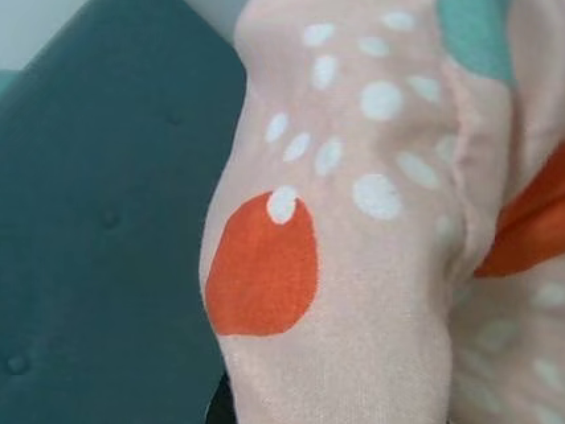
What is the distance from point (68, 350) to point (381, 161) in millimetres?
659

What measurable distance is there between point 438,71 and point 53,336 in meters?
0.66

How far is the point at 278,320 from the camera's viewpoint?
0.06 m

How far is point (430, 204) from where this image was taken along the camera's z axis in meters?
0.07

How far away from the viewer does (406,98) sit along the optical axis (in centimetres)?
7.0

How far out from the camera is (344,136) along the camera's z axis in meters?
0.07

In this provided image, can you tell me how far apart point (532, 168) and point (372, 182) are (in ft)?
0.10

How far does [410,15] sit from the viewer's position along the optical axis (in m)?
0.08

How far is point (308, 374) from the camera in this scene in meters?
0.06

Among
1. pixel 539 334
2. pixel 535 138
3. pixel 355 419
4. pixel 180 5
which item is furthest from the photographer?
pixel 180 5

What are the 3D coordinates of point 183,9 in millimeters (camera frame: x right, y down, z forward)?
(-180, -366, 969)

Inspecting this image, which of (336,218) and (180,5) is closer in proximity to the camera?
(336,218)

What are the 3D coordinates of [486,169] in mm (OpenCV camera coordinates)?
(26, -5, 71)

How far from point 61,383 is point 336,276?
652mm

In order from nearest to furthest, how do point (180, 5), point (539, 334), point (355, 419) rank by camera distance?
1. point (355, 419)
2. point (539, 334)
3. point (180, 5)

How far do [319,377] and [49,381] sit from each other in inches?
25.52

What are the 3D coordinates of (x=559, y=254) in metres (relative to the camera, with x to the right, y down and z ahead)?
(0.058, 0.009, 0.114)

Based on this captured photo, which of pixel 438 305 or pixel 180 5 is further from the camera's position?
pixel 180 5

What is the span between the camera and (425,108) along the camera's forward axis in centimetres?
7.0

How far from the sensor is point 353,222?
6.5cm

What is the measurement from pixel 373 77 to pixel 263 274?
0.03 meters

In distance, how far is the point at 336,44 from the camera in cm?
8.1

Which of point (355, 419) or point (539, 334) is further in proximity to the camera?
point (539, 334)
